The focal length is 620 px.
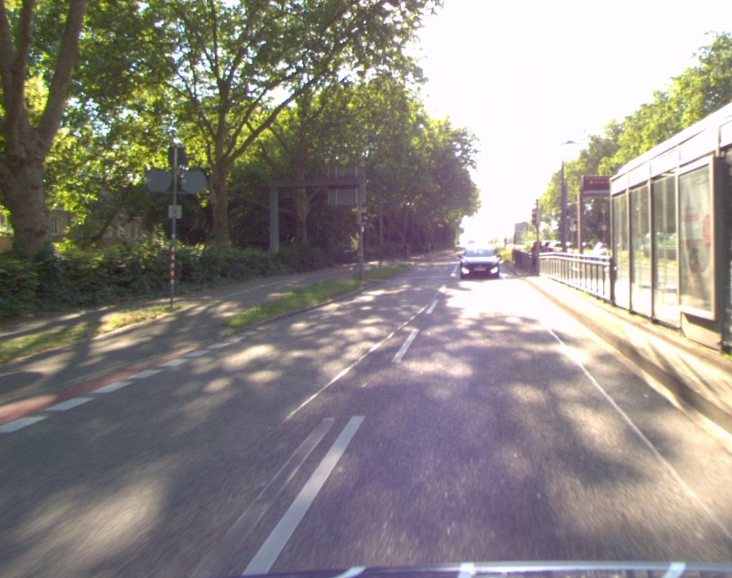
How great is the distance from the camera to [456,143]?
58.2 m

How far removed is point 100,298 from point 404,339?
28.3 feet

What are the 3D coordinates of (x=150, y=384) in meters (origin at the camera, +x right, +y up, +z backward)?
(-2.64, -1.20, -8.61)

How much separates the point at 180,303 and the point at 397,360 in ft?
34.4

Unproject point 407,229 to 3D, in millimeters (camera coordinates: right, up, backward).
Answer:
(5961, 7653, -79832)

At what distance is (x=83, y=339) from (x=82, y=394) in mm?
4188

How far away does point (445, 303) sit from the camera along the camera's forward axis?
17361 mm

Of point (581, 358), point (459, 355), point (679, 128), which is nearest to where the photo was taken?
point (581, 358)

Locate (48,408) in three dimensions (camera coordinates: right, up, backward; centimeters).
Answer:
(-338, -129, -765)

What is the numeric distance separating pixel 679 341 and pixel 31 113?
16.3 m

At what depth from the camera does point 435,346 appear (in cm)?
1030

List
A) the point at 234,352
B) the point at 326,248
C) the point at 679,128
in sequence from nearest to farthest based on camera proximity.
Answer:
the point at 234,352
the point at 326,248
the point at 679,128

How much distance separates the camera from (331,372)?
8.67 m

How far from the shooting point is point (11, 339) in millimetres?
12470

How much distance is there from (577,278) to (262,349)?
29.7 ft

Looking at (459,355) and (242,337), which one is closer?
(459,355)

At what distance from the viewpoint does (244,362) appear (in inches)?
386

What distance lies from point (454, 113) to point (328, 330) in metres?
57.3

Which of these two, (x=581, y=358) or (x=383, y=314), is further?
(x=383, y=314)

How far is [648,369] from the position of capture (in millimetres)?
6949

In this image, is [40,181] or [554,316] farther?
[40,181]

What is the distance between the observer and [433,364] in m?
8.79

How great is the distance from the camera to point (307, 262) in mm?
35010
